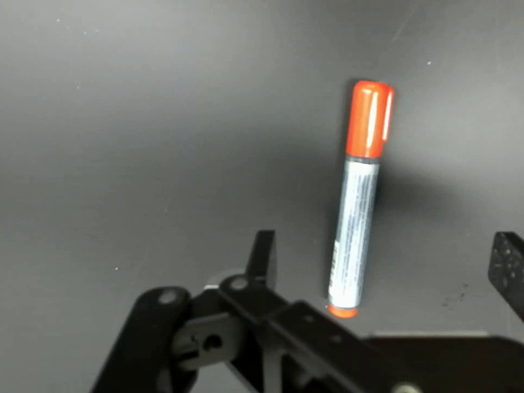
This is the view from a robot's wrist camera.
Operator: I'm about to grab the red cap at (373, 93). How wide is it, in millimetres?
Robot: 19
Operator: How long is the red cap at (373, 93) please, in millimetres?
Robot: 37
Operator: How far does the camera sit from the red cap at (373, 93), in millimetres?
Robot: 192
